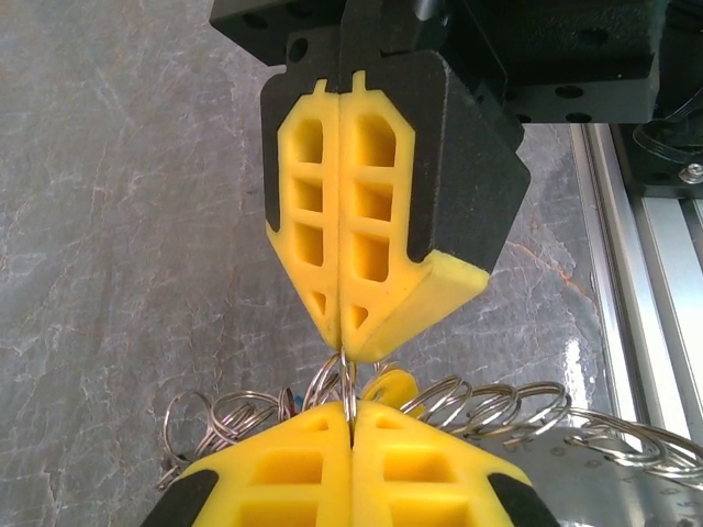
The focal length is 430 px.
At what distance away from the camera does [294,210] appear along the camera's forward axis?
10.7 centimetres

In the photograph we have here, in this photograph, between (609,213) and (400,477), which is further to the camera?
(609,213)

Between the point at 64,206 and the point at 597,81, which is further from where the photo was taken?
the point at 64,206

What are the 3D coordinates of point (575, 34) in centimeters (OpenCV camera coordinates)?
(4.9, -4.9, 9.2)

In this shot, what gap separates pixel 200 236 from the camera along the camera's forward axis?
0.999 ft

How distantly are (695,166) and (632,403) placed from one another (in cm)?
16.7

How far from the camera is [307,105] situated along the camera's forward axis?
0.099m

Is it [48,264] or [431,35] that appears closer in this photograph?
[431,35]

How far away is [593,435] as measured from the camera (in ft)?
0.660

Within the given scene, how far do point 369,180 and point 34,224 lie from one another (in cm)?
34.3

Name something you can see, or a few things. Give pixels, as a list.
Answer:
- ring (348, 379)

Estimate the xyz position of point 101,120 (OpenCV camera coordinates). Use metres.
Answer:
(-0.227, -0.134, 0.398)

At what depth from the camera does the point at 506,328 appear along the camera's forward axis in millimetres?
241

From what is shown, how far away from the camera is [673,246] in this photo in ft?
0.851

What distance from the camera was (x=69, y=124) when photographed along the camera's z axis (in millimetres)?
400

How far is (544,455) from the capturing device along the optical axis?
199 millimetres

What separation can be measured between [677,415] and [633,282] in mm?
76
